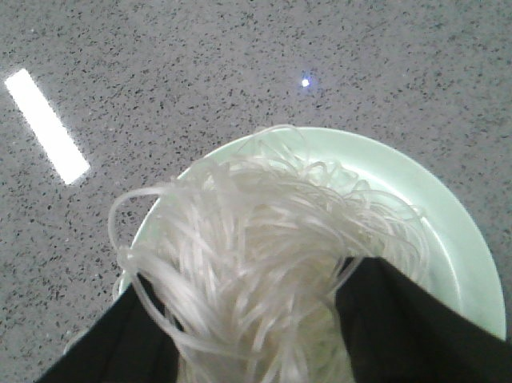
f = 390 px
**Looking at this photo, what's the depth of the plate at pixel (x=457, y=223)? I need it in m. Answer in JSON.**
{"answer_m": 0.199}

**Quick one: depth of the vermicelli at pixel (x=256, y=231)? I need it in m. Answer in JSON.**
{"answer_m": 0.123}

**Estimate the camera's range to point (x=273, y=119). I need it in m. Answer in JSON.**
{"answer_m": 0.261}

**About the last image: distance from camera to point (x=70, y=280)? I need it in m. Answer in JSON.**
{"answer_m": 0.236}

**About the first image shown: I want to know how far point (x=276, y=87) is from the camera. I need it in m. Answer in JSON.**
{"answer_m": 0.270}

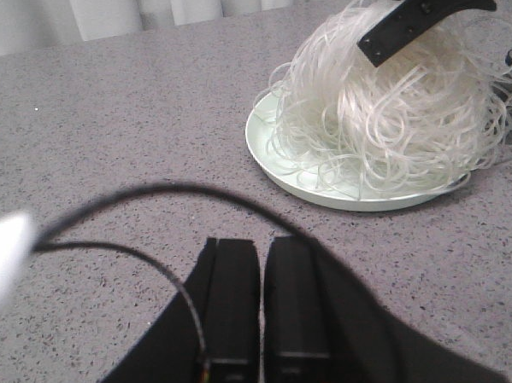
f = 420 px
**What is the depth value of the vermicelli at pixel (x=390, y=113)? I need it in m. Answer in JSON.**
{"answer_m": 0.260}

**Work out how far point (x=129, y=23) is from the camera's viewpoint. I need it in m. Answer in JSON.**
{"answer_m": 0.592}

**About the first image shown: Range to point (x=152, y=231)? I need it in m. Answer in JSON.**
{"answer_m": 0.223}

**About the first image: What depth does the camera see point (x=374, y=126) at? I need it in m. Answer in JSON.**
{"answer_m": 0.247}

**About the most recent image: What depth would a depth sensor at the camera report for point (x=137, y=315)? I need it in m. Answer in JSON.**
{"answer_m": 0.249}

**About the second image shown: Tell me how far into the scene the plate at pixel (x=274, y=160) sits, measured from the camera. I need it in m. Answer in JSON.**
{"answer_m": 0.333}

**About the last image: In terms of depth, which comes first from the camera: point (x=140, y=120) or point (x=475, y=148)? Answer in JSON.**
{"answer": "point (x=475, y=148)"}

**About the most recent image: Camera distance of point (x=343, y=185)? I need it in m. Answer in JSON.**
{"answer_m": 0.307}

